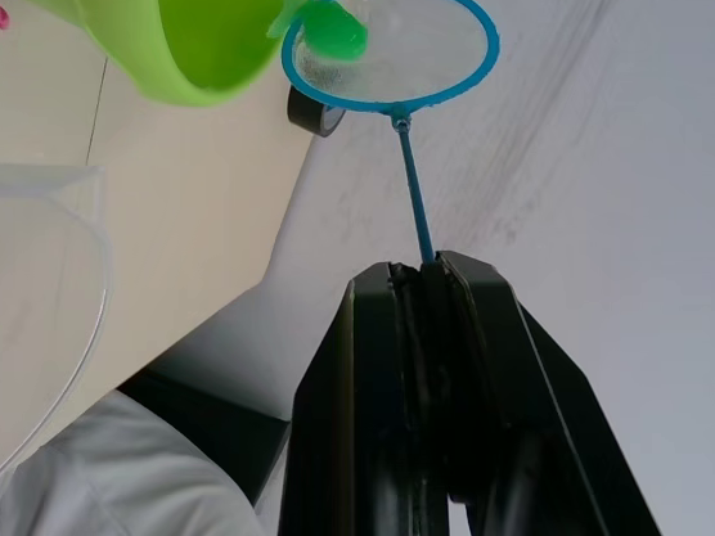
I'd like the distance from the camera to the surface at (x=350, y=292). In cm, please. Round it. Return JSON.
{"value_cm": 8}
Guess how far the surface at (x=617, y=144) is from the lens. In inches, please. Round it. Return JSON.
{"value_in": 23}
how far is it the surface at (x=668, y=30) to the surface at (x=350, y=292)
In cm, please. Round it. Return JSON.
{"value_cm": 63}
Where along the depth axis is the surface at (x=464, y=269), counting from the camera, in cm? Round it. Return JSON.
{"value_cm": 8}
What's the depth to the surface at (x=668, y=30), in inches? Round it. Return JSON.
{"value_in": 21}
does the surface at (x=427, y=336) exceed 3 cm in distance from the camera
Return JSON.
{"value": true}
